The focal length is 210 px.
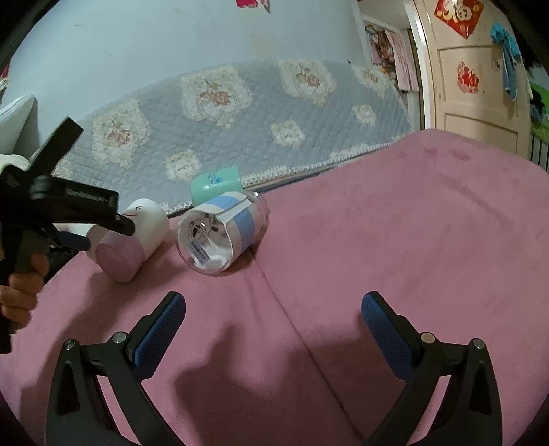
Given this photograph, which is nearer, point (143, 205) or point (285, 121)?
point (143, 205)

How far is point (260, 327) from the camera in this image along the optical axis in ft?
0.549

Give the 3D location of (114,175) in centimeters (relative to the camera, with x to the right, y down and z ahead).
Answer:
(-43.2, -15.0, 43.4)

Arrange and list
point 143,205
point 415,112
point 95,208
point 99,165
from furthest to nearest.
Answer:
point 415,112, point 99,165, point 143,205, point 95,208

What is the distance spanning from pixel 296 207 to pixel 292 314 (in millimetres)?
189

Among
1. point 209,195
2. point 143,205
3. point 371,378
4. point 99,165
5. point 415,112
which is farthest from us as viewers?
point 415,112

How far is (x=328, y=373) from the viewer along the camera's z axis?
0.397ft

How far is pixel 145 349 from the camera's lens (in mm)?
63

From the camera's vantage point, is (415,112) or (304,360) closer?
(304,360)

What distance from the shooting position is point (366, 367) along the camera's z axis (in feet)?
0.372

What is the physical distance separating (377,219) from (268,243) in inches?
5.66

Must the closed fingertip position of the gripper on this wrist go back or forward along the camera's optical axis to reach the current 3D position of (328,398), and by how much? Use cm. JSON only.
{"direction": "back", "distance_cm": 2.5}

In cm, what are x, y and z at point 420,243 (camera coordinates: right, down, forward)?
(15.0, 1.3, 18.0)

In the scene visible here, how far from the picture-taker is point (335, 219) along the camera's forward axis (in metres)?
0.264

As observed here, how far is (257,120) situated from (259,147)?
81 millimetres

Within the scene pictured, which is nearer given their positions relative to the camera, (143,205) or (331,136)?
(143,205)

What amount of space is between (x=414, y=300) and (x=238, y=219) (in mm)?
193

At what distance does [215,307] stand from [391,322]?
15.8cm

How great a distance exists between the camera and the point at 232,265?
25.3cm

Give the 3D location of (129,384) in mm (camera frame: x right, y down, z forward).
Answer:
(-46, 48, 41)

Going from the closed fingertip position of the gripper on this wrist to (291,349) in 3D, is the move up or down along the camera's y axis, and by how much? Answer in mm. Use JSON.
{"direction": "down", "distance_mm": 55}

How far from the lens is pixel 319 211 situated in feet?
0.967

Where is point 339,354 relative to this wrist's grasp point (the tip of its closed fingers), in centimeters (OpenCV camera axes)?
(4.7, 5.4, 0.1)

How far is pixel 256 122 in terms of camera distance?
0.509 meters

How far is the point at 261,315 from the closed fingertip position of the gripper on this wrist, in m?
0.067

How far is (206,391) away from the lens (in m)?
0.108

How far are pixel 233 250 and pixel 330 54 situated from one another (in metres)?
0.820
